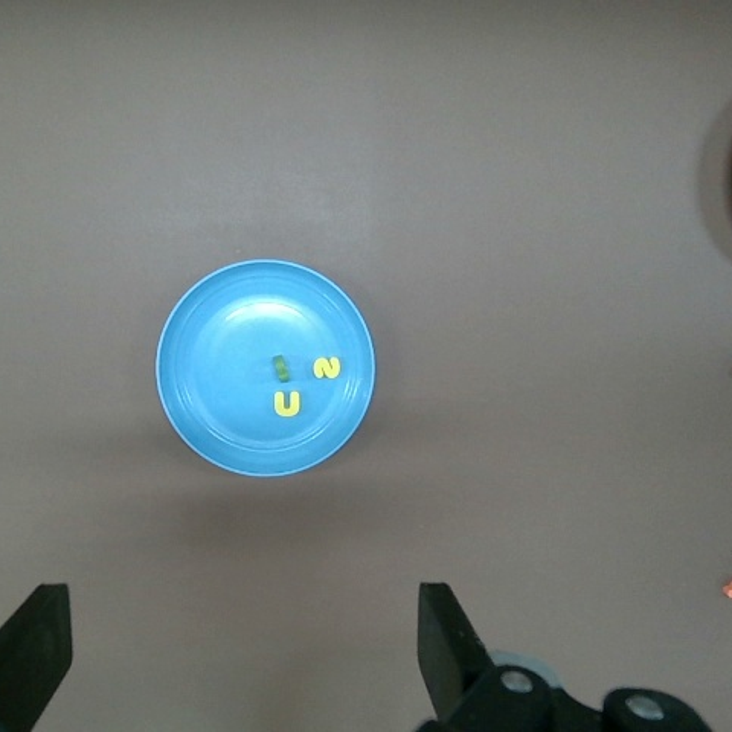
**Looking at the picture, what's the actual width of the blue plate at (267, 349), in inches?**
Around 7.7 in, I'd say.

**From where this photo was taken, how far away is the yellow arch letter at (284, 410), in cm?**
Close to 55.2 cm.

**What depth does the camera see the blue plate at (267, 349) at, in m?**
0.550 m.

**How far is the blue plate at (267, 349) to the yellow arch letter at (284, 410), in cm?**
Looks like 5.9 cm.

